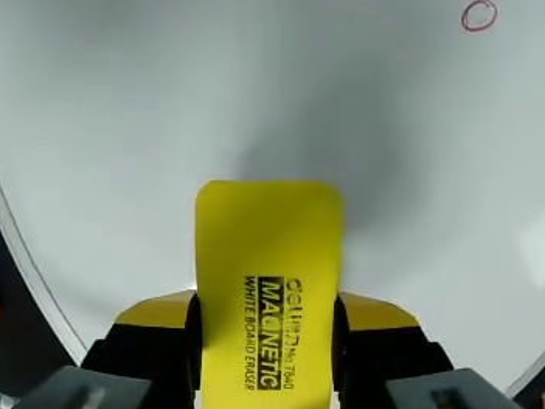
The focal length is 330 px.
### From this vantage point, how far off is the spot at pixel 524,100? Roughly is fine.
Close to 17 cm.

### At what distance from the camera does the eraser at pixel 267,296 appear? Roughly is fine.
Close to 10 cm.

### What's the depth of the spot at pixel 215,101 in this frame? Roughly is fine.
It's about 17 cm away.

### Find the distance between the spot at pixel 52,59 and the camera. Roughly is fine.
The depth is 17 cm.

### Pick the nearer of the spot at pixel 390,206 and the spot at pixel 180,310.
The spot at pixel 180,310 is nearer the lens.

### What's the camera's distance to the spot at pixel 267,282? Roughly is fine.
10 cm, roughly.

### Tell me how far it is between the eraser at pixel 267,296 and the spot at pixel 180,310. Roughly is fine.
Just about 3 cm.

